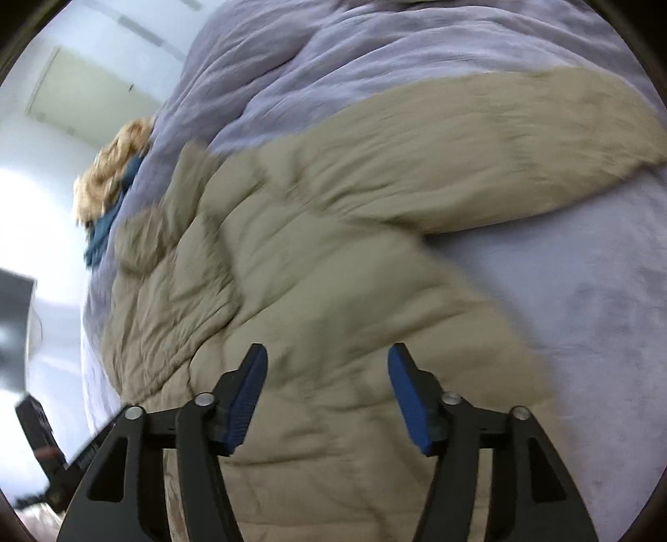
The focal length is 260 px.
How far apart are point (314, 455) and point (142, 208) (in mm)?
478

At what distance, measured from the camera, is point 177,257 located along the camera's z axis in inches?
10.68

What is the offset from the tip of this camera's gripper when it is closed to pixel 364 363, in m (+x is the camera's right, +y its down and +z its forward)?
(0.020, 0.010, 0.015)

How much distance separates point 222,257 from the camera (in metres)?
0.244

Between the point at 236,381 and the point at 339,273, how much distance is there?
9.9cm

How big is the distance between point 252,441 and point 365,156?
0.766 ft

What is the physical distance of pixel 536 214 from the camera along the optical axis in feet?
0.424

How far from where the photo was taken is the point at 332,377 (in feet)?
0.495

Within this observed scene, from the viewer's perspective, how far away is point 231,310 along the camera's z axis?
215 mm

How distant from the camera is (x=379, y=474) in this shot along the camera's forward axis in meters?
0.115

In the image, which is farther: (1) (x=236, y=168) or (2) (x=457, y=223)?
(1) (x=236, y=168)

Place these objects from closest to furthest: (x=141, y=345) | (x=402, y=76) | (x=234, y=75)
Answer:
(x=402, y=76) → (x=141, y=345) → (x=234, y=75)

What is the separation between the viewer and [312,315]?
0.540 feet

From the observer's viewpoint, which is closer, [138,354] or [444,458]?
[444,458]

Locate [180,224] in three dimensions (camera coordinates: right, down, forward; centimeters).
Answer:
(-19.1, -7.7, 28.6)

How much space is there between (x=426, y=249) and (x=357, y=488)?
0.504ft

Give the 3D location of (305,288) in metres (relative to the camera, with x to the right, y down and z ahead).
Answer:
(-0.016, 0.003, 0.174)

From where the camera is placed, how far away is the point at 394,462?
0.114m

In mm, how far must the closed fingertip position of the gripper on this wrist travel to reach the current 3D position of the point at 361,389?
33

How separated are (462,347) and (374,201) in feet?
0.351

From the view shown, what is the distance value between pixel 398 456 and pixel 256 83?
1.896 ft

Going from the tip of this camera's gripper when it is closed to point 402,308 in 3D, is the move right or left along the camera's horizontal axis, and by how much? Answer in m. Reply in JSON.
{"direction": "right", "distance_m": 0.041}

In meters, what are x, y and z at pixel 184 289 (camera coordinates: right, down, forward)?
(-0.160, 0.006, 0.255)

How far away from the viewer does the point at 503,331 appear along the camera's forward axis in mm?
112

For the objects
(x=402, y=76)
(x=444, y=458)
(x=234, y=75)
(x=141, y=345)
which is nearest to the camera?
(x=444, y=458)

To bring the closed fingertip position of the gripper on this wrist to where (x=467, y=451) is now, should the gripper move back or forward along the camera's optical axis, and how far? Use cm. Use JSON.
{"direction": "back", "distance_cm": 8.0}

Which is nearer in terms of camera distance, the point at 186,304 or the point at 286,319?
the point at 286,319
